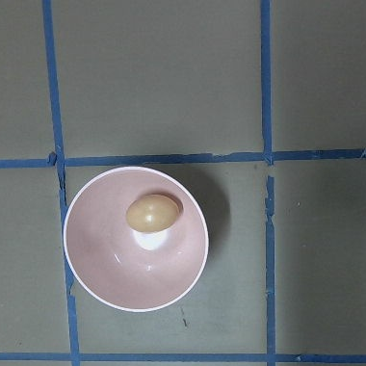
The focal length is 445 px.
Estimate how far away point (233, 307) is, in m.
0.526
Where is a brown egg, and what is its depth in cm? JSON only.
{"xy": [152, 213], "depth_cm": 48.3}
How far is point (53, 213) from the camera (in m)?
0.524
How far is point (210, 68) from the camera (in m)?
0.487
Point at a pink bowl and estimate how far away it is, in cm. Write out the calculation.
Location: (136, 279)
Edge pixels: (136, 166), (136, 311)
Apparent size = 311 - 166 = 145 px
Real size: about 14.9 cm
Distance from the camera = focal length * real size / apparent size = 445 * 14.9 / 145 = 45.7 cm
